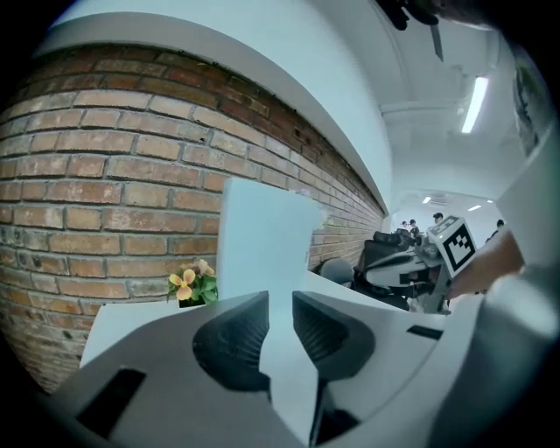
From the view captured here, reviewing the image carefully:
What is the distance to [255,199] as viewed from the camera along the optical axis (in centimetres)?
24.4

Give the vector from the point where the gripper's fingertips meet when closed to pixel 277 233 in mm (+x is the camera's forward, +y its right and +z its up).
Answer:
(155, -11, 37)

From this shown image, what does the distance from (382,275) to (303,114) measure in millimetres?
603

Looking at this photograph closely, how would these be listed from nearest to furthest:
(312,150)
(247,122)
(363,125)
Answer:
1. (247,122)
2. (312,150)
3. (363,125)

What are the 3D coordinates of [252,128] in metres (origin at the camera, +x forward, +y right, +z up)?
(0.376, -0.089, 0.320)

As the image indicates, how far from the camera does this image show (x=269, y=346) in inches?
8.63

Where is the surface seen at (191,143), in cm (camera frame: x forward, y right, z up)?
(27.3, -22.8, 21.2)

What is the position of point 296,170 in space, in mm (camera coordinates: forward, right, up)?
(535, 71, 233)

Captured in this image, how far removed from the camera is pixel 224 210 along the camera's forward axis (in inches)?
8.80

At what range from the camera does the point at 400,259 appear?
0.618 ft

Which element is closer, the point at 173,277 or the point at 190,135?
the point at 173,277

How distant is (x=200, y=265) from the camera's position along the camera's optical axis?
9.83 inches

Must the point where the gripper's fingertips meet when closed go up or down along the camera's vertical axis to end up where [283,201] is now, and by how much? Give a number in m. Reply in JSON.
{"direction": "up", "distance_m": 0.104}

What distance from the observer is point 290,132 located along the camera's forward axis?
1.575 ft

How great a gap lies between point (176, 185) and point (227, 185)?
6.71 inches

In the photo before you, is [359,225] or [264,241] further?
[359,225]

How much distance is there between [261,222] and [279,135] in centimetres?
39.2

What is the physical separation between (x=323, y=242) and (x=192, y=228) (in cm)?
68.5

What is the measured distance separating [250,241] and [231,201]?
3.16 inches

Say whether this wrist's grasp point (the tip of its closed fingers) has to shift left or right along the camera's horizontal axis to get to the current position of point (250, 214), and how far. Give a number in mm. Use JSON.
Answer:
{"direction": "left", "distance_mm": 62}

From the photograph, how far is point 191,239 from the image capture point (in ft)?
1.029

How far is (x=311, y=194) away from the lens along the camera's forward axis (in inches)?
24.58

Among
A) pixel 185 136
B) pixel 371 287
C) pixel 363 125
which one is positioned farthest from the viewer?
pixel 371 287

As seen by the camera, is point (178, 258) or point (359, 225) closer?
point (178, 258)

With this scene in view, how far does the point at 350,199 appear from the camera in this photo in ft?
3.230

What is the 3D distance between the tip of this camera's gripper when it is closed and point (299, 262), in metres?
0.257

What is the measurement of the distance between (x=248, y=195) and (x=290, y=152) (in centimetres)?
37.4
